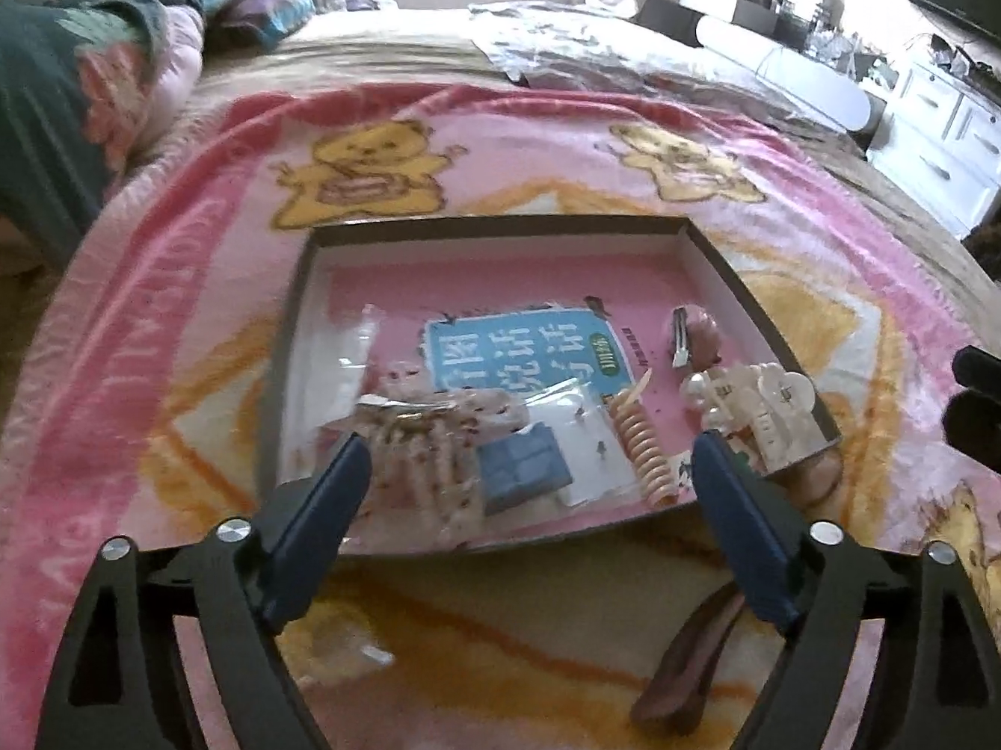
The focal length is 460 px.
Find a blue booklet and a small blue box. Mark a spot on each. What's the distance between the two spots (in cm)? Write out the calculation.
Blue booklet: pixel (522, 350), depth ≈ 28.4 cm
Small blue box: pixel (524, 465), depth ≈ 19.8 cm
Gap in the image plane ≈ 4.6 cm
Depth gap = 28.4 - 19.8 = 8.6 cm
Straight-line distance = √(gap in the image plane² + depth gap²) = √(4.6² + 8.6²) = 9.8 cm
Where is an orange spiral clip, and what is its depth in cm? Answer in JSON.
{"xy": [645, 447], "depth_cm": 22.7}
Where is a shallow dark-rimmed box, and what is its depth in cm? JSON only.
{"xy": [498, 225], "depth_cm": 33.5}
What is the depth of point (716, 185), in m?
0.503
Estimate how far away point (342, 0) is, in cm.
176.4
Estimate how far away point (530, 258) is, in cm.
35.2
